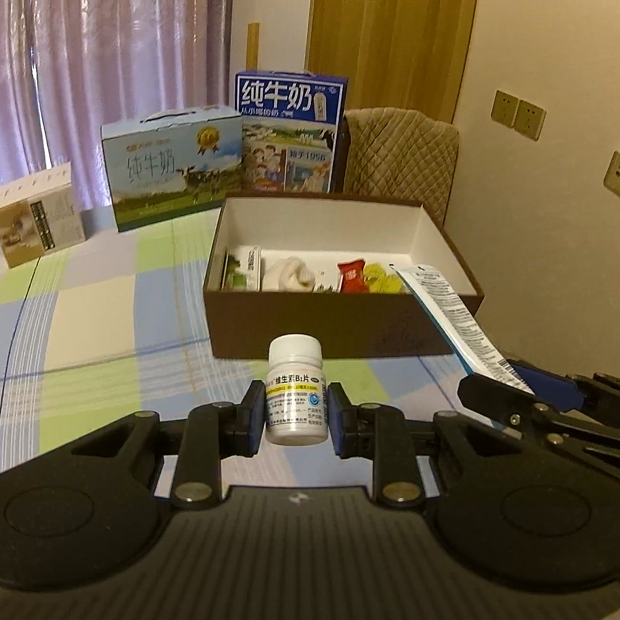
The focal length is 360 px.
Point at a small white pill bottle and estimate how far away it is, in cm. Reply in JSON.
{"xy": [296, 386], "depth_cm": 14.2}
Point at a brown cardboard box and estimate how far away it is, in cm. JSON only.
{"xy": [349, 227], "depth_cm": 60.7}
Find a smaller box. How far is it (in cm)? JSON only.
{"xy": [36, 220], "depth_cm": 52.2}
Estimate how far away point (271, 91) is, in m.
0.622
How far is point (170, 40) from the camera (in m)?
1.090
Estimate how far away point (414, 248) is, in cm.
63.1
